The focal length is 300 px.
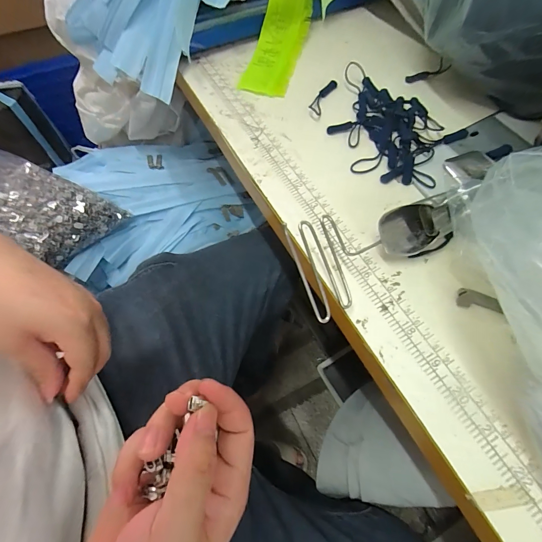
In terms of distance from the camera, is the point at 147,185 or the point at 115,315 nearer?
the point at 115,315

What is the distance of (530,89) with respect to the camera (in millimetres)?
268

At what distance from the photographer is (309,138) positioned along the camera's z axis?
301 millimetres

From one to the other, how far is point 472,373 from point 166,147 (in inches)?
23.14

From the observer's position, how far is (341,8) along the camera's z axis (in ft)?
1.256

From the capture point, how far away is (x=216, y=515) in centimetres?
17.4

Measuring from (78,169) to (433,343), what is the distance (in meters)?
0.629

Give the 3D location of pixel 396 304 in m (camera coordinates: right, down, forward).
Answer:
(0.096, 0.025, 0.229)

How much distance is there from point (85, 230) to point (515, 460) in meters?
0.552

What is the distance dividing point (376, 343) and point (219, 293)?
10.69 inches

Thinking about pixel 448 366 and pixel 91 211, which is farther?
pixel 91 211

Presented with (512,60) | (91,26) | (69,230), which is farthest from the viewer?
(69,230)

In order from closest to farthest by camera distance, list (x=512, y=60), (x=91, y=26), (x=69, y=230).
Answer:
(x=512, y=60), (x=91, y=26), (x=69, y=230)

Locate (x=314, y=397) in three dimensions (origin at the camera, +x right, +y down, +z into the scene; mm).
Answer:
(126, 363, 865)

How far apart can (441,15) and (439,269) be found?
249 millimetres

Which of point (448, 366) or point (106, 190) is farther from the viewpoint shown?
point (106, 190)

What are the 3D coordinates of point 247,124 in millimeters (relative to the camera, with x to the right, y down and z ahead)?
(-24, -155, 316)

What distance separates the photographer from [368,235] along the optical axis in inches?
10.02

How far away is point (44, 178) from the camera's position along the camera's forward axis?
0.472 m

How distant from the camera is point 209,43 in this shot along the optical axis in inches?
13.93

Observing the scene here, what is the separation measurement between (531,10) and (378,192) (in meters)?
0.157

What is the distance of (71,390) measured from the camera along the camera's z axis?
268mm

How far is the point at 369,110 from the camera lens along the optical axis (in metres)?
0.308
